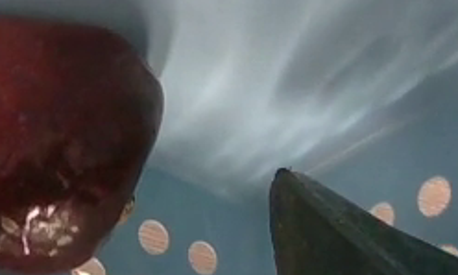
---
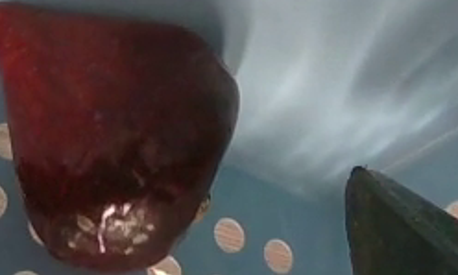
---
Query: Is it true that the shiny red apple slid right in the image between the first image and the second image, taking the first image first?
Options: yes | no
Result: yes
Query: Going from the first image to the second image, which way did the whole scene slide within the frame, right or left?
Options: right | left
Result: right
